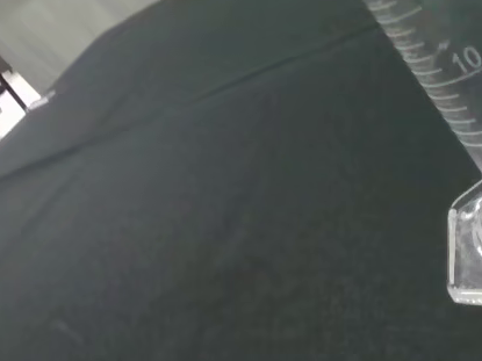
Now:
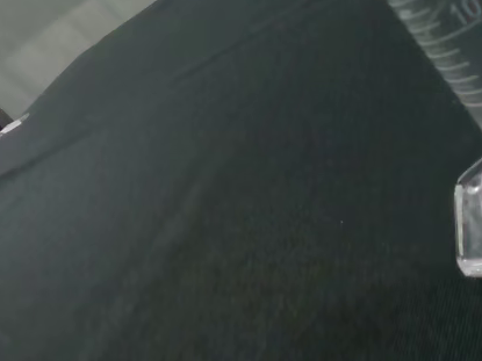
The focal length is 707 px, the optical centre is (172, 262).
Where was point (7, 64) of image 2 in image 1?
[15, 19]
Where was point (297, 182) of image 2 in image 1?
[342, 227]
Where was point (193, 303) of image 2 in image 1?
[254, 327]
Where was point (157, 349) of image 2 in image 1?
out of view
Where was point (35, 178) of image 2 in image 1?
[76, 170]
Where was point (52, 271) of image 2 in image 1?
[112, 274]
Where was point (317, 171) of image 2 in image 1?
[359, 219]
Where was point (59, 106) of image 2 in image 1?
[89, 90]
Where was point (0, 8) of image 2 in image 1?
out of view
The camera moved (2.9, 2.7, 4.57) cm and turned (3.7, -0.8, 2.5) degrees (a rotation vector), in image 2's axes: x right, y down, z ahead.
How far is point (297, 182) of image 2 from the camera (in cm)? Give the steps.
In image 1: (342, 227)
Lens distortion: small
Corrected for the turn = (342, 227) rotated by (-3.7, 0.8, -2.5) degrees = (352, 265)
Shift in y = 265 - 182 = 83 px
Pixels from centre = 265 - 262 = 3 px
Depth = (focal length × move down - pixels from centre × move ahead) / shift = (707 × 2.7 - 3 × 4.57) / 83 = (1908.9 - 13.71) / 83 = 1895.19 / 83 = 22.8 cm
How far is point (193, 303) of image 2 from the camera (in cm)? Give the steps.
In image 1: (254, 327)
Lens distortion: small
Corrected for the turn = (254, 327) rotated by (-3.7, 0.8, -2.5) degrees = (269, 370)
Shift in x = 269 - 193 = 76 px
Pixels from centre = 269 - 172 = 97 px
Depth = (focal length × move right - pixels from centre × move ahead) / shift = (707 × 2.9 - 97 × 4.57) / 76 = (2050.3 - 443.29) / 76 = 1607.01 / 76 = 21.1 cm
